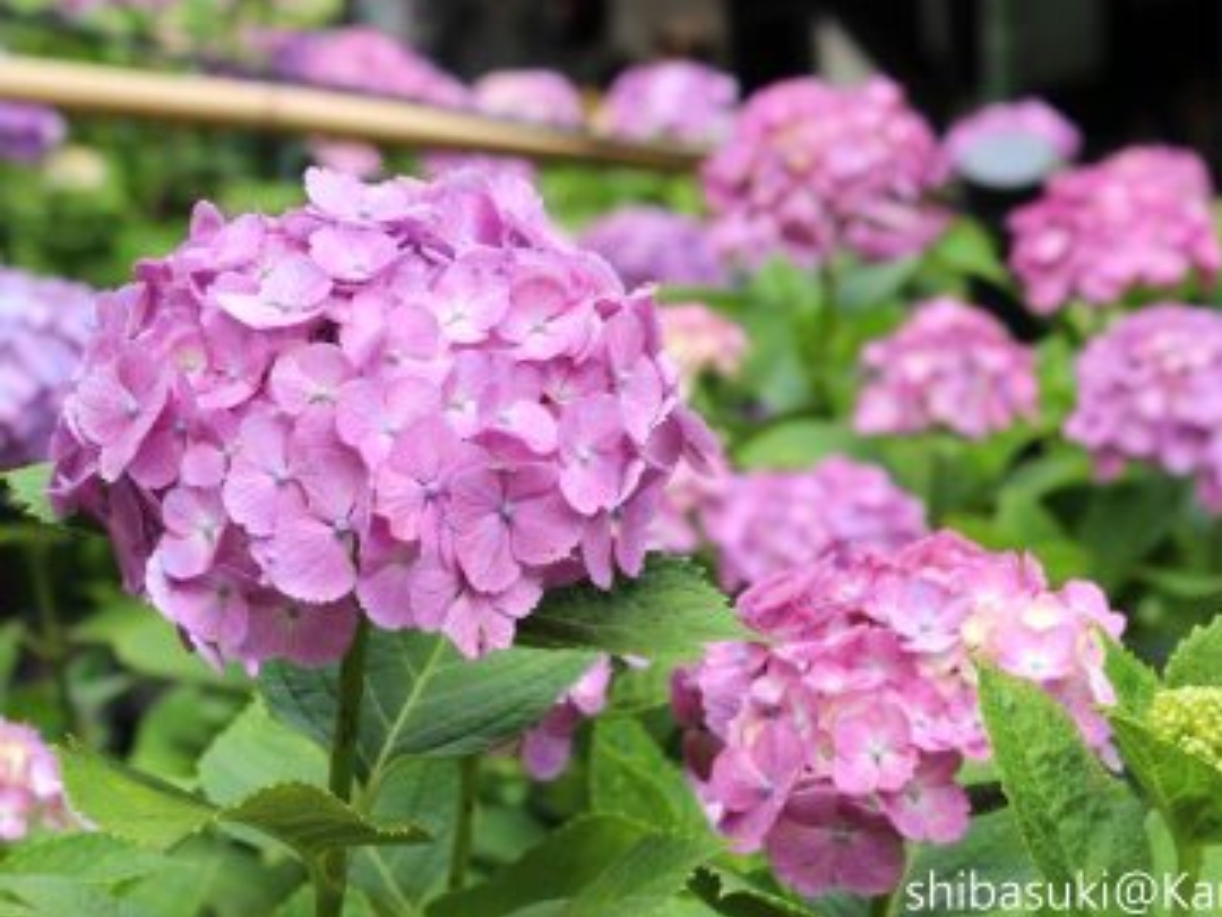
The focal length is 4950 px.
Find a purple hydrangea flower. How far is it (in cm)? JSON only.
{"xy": [375, 422], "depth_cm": 127.2}
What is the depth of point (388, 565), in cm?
127.5
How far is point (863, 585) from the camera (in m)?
1.440
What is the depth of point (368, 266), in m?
1.293
